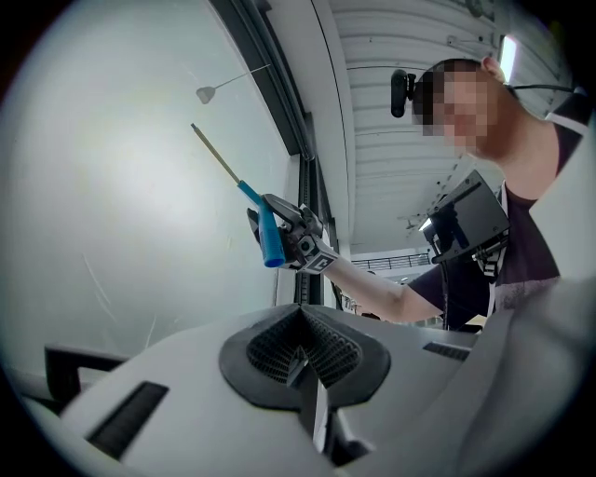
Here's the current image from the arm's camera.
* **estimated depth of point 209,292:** 8 in
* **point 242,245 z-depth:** 12 in
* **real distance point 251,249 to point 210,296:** 6 in
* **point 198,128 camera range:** 7 in
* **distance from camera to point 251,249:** 13 in
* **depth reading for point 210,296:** 8 in
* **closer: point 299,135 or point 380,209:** point 299,135
